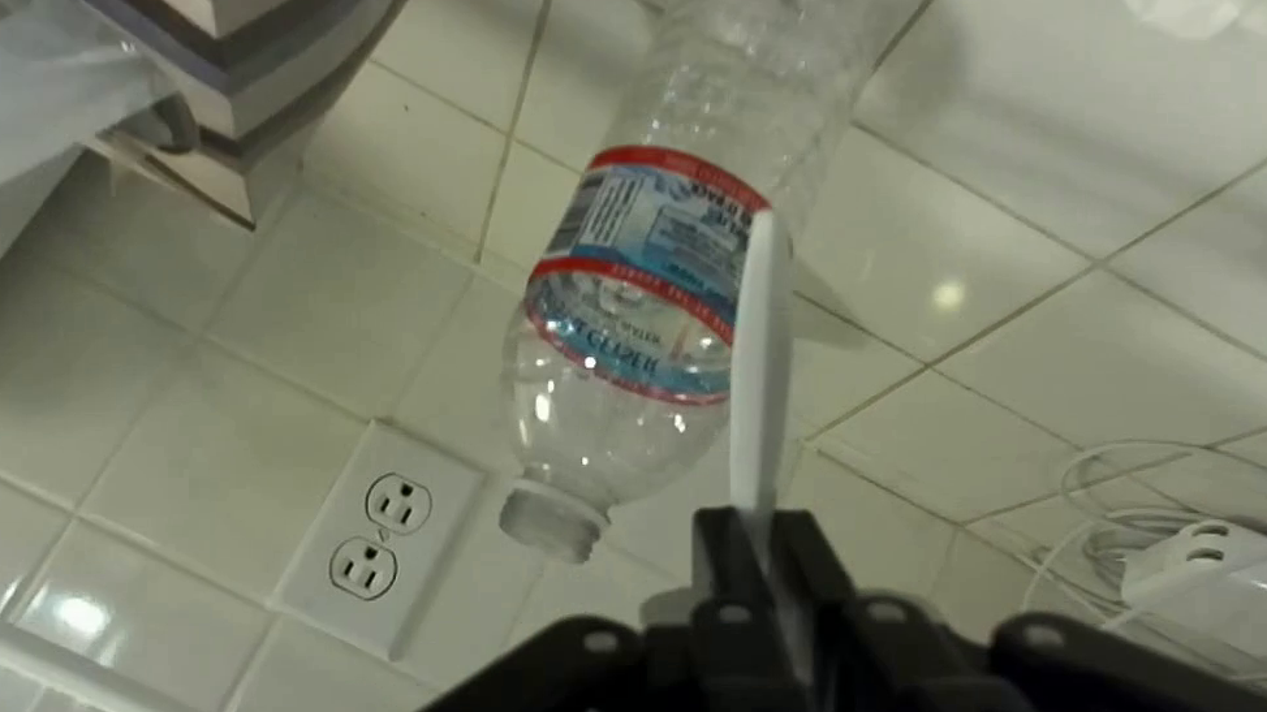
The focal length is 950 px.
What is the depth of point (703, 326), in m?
0.230
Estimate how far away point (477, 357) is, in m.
0.539
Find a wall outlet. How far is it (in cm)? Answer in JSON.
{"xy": [379, 539], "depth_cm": 50.1}
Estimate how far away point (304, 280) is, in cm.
52.6
